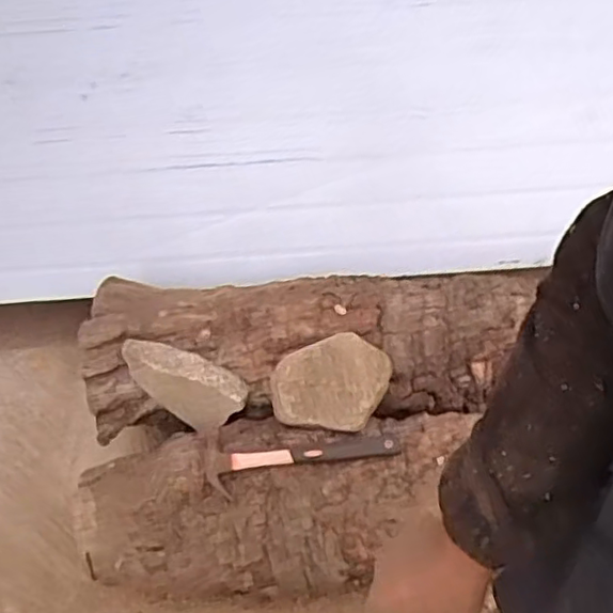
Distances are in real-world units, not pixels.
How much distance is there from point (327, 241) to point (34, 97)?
0.70 m

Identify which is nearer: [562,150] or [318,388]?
[318,388]

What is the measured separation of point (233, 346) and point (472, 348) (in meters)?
0.45

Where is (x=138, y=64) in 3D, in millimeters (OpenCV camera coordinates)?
(-362, -521, 1435)

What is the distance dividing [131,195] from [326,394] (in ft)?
2.21

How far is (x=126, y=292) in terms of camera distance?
1.36 meters

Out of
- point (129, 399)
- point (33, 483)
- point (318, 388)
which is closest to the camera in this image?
point (318, 388)

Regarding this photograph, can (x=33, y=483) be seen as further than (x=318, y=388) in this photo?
Yes

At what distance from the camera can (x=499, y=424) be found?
438mm

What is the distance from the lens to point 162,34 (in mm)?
1432

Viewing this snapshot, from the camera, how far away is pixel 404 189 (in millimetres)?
1489

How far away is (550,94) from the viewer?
1.45 m

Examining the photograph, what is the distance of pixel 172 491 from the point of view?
1.13 m

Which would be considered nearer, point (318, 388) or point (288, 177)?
point (318, 388)

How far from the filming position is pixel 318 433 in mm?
1159

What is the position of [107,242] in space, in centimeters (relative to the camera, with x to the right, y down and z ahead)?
(-45.0, -14.4, 151.8)

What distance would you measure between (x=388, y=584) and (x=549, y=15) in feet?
4.34

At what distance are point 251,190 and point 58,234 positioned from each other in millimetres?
444

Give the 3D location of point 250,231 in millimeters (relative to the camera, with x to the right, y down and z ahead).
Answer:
(-128, -173, 1530)

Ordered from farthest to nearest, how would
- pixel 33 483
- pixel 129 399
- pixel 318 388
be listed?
pixel 33 483 > pixel 129 399 > pixel 318 388

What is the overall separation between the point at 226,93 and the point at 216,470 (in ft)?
2.69

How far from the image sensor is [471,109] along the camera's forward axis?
1.47m

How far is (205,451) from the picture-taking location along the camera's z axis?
1.15 meters
